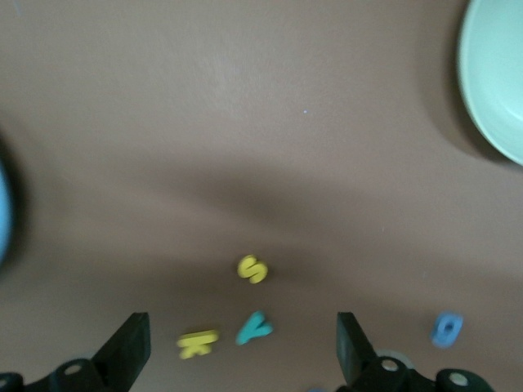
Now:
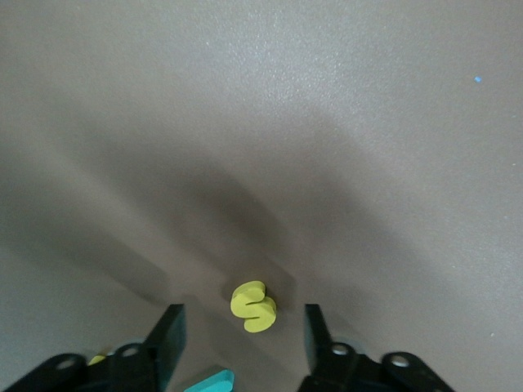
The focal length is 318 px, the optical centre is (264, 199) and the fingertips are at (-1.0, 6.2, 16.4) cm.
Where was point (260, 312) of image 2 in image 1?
[257, 270]
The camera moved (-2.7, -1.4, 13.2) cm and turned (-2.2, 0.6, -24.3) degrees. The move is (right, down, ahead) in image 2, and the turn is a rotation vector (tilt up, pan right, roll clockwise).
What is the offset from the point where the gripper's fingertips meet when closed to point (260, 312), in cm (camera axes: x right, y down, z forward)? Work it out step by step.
Match in image 1: (257, 270)
Lens distortion: small
Corrected for the turn = (257, 270) rotated by (2.2, -0.6, 24.3) degrees = (228, 248)
Parallax in y = 248 - 312 = -64 px
Pixels from centre = 248 - 199 = 49 px
Depth = (focal length · move down - pixels from centre · move ahead) / parallax = (318 · (-1.4) - 49 · 13.2) / (-64) = (-445.2 - 646.8) / (-64) = -1092 / (-64) = 17.1 cm
Right of the camera = (x - centre x) · depth / focal length = (260 - 264) · 17.1 / 318 = -0.2 cm
Down from the camera = (y - centre y) · depth / focal length = (312 - 199) · 17.1 / 318 = 6.1 cm
From the fingertips = (right, down, depth) - fingertips = (-0.2, 6.1, 17.1) - (-1.0, 6.2, 16.4) = (0.8, -0.1, 0.7) cm
Would closing now pinch that exact spot? maybe
